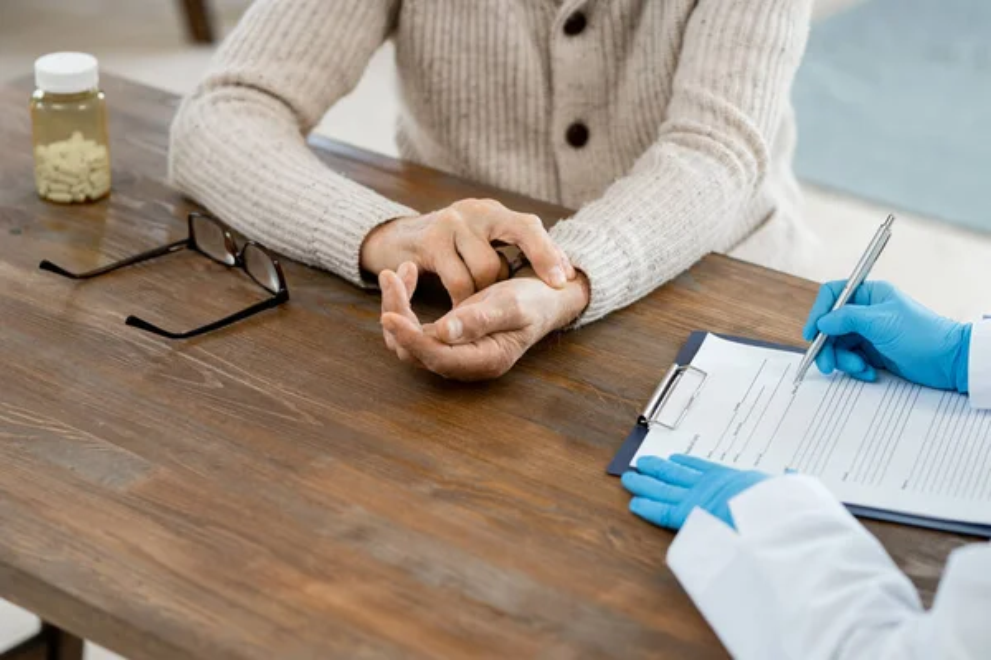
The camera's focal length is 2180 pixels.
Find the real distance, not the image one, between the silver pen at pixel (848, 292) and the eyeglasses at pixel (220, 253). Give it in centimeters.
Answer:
44.0 centimeters
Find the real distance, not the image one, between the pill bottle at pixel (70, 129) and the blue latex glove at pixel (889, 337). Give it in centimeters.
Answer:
61.4 centimeters
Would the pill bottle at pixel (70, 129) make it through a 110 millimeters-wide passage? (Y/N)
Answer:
Y
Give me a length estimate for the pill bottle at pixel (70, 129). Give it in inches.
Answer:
4.3 inches
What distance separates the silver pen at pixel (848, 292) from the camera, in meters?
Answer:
1.413 meters
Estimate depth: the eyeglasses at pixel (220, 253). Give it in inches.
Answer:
60.3 inches
